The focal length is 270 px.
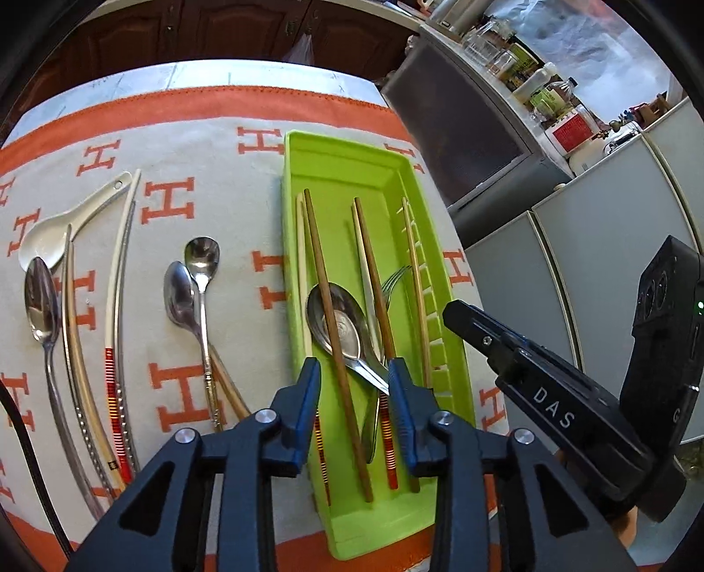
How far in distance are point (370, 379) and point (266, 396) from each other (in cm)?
7.1

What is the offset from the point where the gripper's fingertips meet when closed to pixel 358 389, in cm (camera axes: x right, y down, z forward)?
(0.6, 3.0, 5.7)

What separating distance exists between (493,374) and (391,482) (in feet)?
0.515

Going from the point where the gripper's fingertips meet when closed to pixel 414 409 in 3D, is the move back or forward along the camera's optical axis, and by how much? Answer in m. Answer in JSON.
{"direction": "back", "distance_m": 0.046}

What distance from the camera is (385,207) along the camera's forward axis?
0.255m

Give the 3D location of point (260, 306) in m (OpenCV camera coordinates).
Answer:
(-0.062, 0.006, 0.180)

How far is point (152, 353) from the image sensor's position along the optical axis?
0.139m

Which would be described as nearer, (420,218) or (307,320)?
(307,320)

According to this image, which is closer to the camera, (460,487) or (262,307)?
(460,487)

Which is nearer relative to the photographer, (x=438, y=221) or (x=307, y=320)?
(x=307, y=320)

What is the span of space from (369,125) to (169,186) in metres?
0.252

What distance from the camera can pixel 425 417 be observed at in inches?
3.15

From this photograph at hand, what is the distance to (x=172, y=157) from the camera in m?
0.181

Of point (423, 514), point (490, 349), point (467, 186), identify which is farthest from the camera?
point (467, 186)

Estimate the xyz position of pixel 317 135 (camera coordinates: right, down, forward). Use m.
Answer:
(-0.027, -0.133, 0.190)

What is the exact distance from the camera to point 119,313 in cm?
13.5

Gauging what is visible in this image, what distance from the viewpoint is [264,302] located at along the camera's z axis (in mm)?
182

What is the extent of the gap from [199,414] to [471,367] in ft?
0.777

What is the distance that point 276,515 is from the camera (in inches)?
5.32

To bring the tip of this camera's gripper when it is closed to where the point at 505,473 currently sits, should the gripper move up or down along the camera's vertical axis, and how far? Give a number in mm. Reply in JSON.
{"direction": "down", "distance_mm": 19}

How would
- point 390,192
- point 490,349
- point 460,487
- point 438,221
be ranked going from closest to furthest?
point 460,487 → point 490,349 → point 390,192 → point 438,221

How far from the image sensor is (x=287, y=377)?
0.173 metres

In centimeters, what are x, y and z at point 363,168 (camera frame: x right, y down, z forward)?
(1.2, -12.1, 23.2)

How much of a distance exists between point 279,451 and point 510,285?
595 mm

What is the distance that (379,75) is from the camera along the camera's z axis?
2.408 feet

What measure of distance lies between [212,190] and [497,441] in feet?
0.794

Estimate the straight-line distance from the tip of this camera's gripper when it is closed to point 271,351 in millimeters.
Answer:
69
